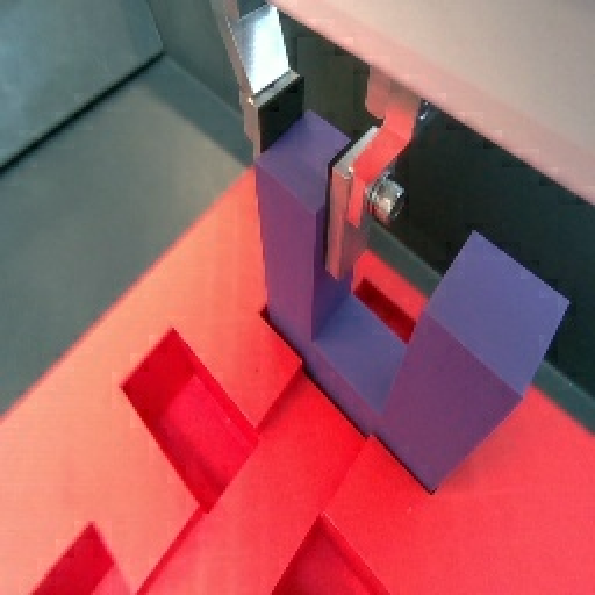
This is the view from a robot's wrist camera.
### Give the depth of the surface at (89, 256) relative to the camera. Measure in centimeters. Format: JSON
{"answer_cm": 28.0}

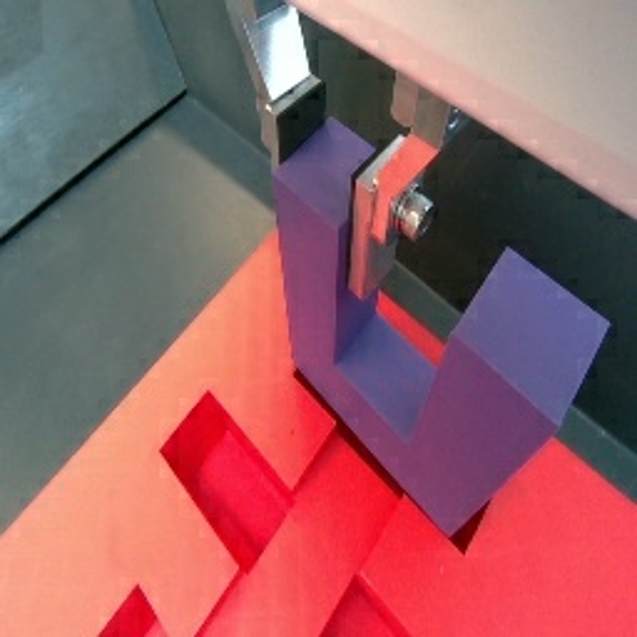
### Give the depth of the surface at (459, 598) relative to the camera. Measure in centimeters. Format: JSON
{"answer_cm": 16.1}

